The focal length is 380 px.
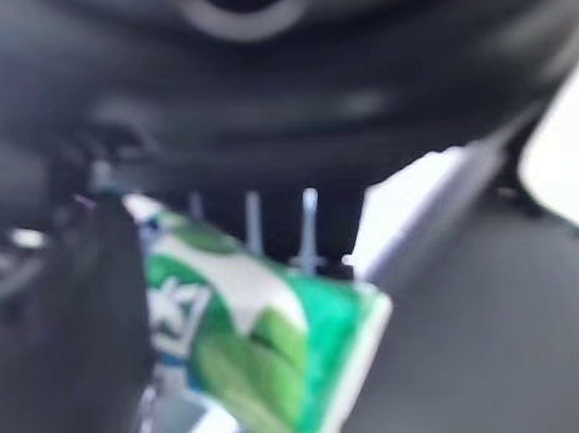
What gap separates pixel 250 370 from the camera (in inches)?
3.34

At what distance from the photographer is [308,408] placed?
0.264ft

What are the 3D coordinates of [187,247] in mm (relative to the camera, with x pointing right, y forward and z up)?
(-26, 95, -8)

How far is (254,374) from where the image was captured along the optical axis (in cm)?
8.5

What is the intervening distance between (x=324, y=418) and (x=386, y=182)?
53mm

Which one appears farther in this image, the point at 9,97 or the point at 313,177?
the point at 313,177

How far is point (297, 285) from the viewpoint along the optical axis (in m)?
0.091

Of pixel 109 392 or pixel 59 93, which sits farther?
pixel 109 392

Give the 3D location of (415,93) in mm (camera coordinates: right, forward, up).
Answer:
(16, 53, 16)

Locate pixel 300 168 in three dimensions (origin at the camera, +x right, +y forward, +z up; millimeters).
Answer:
(2, 65, 8)

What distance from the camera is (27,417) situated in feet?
0.185

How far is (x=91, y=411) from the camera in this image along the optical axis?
0.063 meters

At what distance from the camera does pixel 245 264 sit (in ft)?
0.309

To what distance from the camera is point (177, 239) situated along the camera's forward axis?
0.316ft

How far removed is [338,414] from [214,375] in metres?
0.031

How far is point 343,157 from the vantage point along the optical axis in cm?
6.3

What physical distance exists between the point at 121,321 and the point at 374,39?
62 mm

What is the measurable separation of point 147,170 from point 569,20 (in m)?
0.062

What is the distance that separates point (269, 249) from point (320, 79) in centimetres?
8.1

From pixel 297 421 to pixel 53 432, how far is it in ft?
0.159

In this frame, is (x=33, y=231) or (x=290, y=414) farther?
(x=290, y=414)
